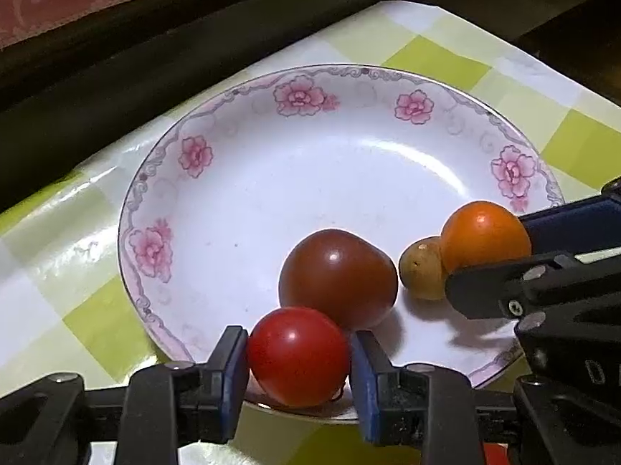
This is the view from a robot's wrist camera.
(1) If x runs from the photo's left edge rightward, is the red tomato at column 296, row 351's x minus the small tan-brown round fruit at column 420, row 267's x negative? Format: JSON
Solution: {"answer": "yes"}
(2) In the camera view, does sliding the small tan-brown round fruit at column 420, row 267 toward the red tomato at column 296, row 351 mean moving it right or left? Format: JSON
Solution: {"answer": "left"}
